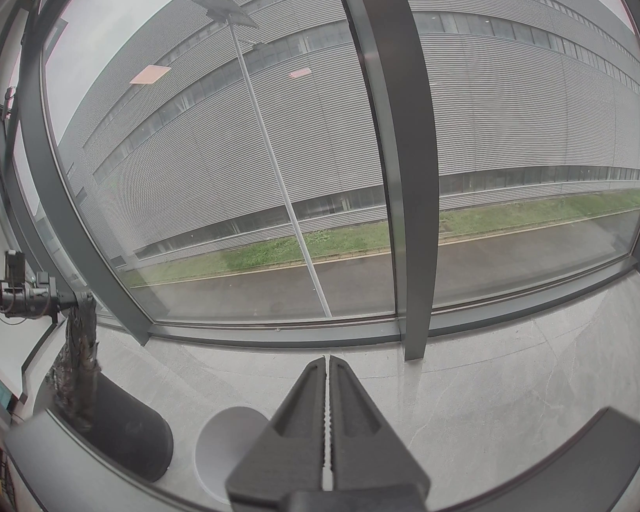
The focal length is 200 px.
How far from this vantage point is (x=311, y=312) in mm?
753

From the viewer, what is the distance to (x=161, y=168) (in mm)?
493

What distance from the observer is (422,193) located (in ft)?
1.004

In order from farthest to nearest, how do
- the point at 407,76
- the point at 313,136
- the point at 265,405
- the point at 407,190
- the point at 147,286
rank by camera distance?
the point at 147,286, the point at 265,405, the point at 313,136, the point at 407,190, the point at 407,76

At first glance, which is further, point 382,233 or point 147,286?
point 147,286

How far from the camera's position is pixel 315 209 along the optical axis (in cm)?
52.9

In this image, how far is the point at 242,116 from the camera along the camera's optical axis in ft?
1.338

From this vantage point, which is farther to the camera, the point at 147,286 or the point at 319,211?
the point at 147,286

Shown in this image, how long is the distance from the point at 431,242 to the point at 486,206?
0.969ft

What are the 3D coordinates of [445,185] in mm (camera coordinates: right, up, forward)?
(323, 178, 449)

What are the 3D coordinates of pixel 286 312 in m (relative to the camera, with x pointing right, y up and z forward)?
(-0.132, -0.219, 0.774)

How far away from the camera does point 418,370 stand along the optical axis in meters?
0.544

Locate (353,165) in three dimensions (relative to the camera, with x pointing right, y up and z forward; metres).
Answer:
(0.078, 0.213, 0.452)

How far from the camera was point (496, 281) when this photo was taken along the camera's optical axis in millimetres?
581

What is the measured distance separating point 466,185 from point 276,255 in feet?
1.911

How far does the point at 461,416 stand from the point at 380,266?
0.500 meters

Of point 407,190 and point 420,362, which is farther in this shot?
point 420,362

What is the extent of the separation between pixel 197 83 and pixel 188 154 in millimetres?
192

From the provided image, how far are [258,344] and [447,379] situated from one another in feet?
2.274

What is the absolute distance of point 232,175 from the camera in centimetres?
49.6

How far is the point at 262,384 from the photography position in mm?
647

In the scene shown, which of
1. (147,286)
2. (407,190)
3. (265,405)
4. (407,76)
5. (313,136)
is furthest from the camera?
(147,286)

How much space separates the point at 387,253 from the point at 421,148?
0.346 metres
